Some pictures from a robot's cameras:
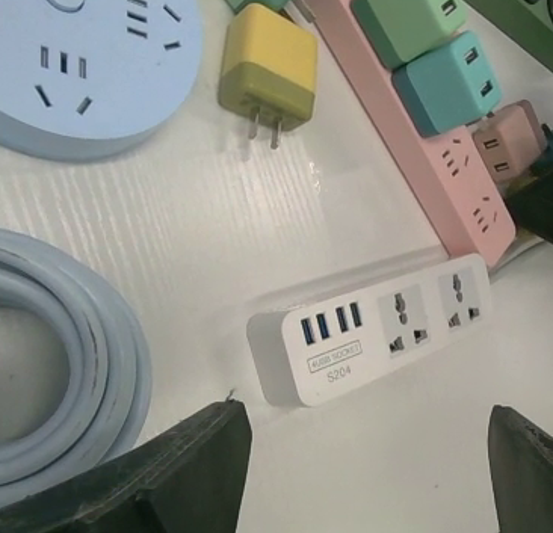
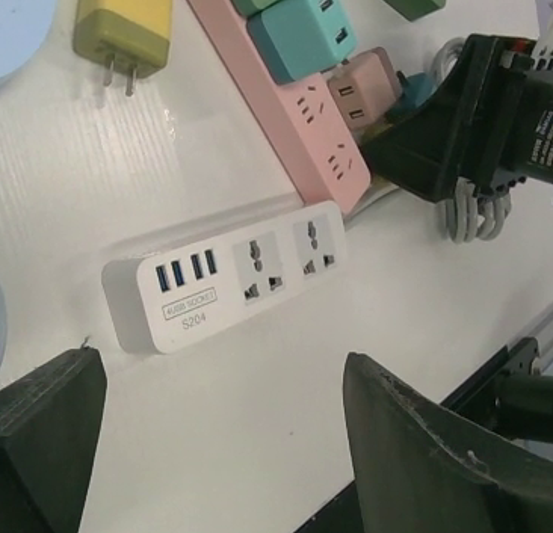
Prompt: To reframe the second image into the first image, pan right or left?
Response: left

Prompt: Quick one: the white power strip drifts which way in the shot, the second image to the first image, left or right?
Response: right

